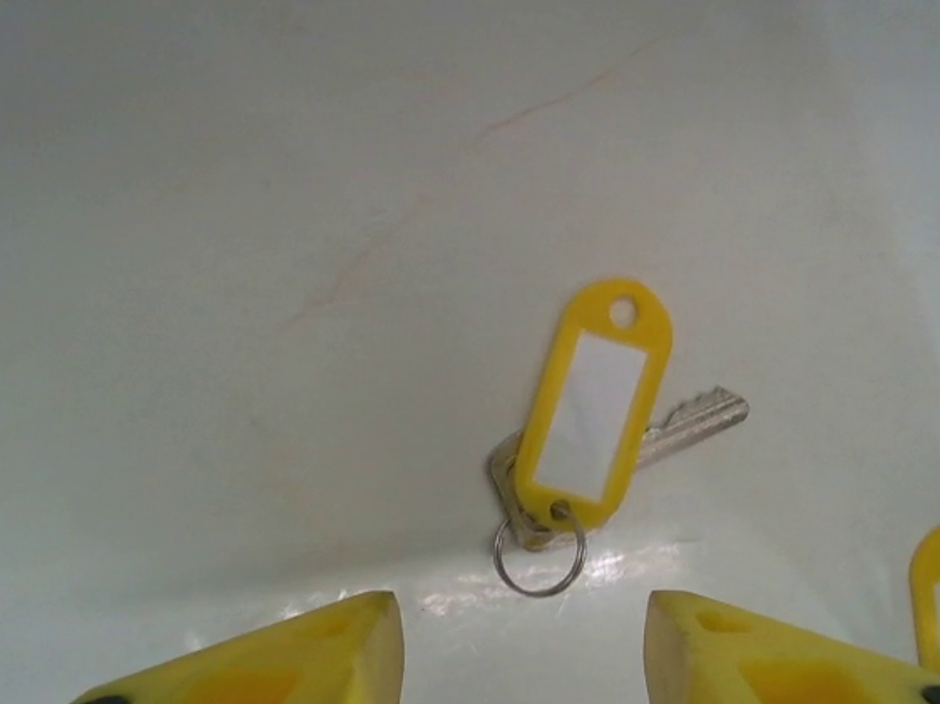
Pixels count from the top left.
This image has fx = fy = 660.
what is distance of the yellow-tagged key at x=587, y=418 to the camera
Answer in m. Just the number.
0.125
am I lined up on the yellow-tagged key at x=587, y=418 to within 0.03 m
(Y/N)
Y.
